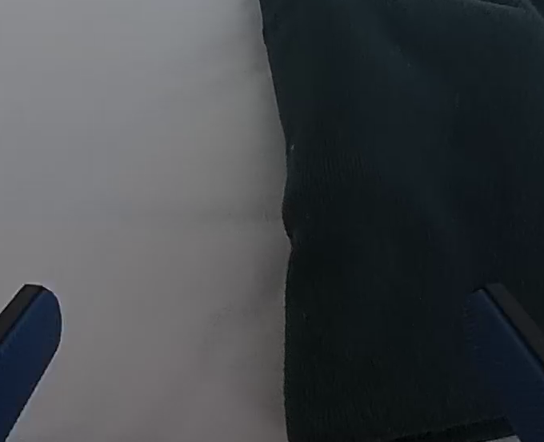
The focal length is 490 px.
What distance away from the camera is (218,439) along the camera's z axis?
178 millimetres

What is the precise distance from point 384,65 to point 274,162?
3.05 inches

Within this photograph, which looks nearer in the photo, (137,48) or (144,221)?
(144,221)

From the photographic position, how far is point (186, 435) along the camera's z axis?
0.179 meters

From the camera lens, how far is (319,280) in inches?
6.58

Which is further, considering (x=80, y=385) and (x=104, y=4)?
(x=104, y=4)

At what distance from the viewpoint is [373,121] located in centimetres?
18.8

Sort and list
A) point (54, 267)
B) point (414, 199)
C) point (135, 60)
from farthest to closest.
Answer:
point (135, 60), point (54, 267), point (414, 199)

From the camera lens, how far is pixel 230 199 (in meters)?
0.237

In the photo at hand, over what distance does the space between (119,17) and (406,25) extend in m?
0.212

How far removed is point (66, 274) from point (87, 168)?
0.208ft

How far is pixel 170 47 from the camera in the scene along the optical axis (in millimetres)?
299

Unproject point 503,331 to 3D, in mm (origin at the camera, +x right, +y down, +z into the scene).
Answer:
(48, 25, 93)

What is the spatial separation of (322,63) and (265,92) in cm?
7.6

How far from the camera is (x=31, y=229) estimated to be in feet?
0.745

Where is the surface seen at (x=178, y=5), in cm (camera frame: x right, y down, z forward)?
(-6.8, -15.4, 32.4)

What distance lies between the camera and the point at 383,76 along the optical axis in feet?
0.650

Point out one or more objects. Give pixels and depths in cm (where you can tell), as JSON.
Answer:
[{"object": "white bed sheet", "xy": [69, 86], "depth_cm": 28.1}, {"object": "dark green knitted garment", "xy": [485, 182]}]
